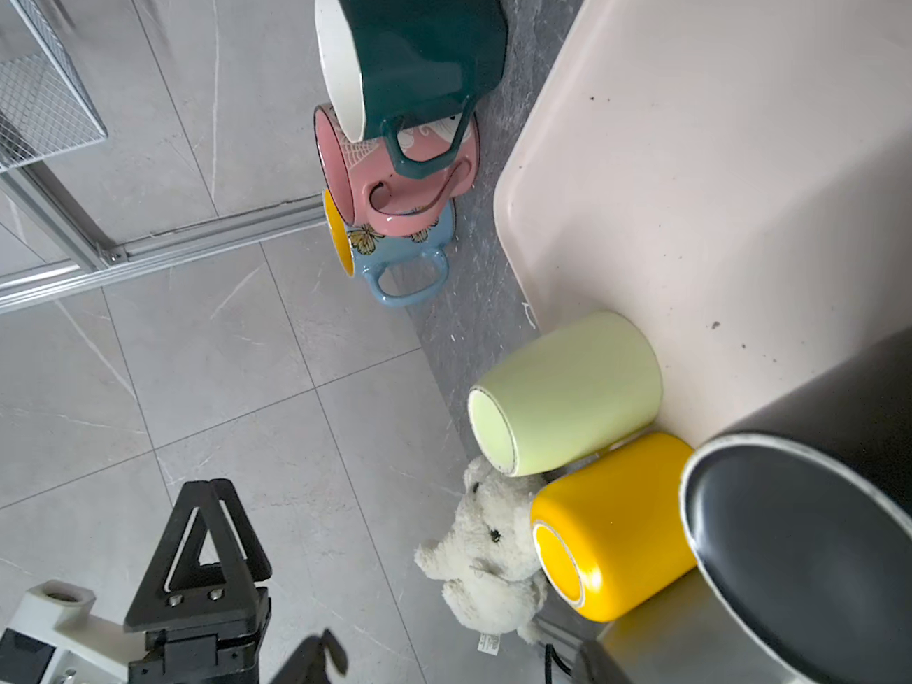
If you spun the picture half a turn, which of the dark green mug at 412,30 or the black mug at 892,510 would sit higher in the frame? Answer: the black mug
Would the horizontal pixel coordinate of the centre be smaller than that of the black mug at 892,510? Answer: yes
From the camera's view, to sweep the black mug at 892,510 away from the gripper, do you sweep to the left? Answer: no
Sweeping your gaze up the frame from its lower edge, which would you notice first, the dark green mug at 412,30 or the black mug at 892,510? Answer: the black mug
